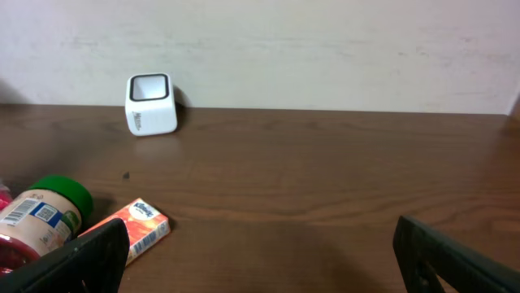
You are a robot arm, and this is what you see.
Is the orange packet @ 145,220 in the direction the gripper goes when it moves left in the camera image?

yes

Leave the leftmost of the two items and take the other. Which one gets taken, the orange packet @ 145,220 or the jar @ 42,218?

the orange packet

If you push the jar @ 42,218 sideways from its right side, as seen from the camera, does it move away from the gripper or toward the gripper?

away from the gripper

